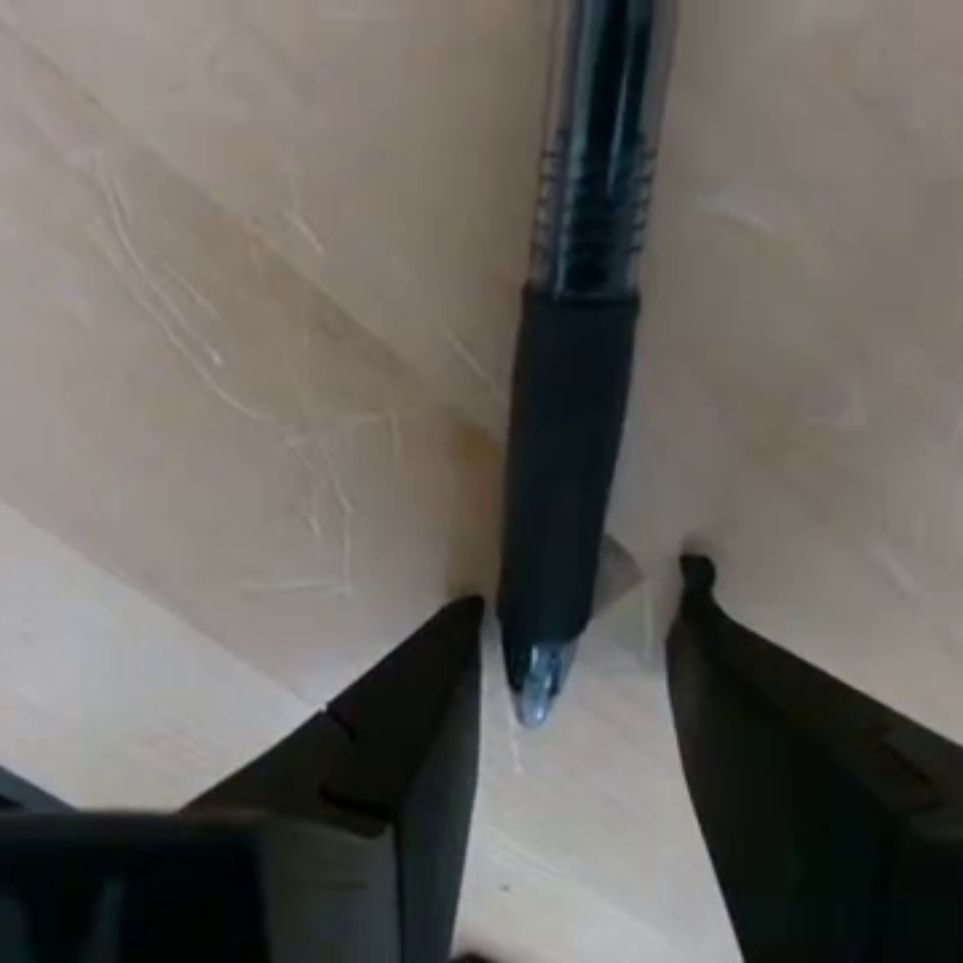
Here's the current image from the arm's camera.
the black pen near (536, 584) sideways correction: Left by 0.5 cm.
the black pen depth value: 9.9 cm.
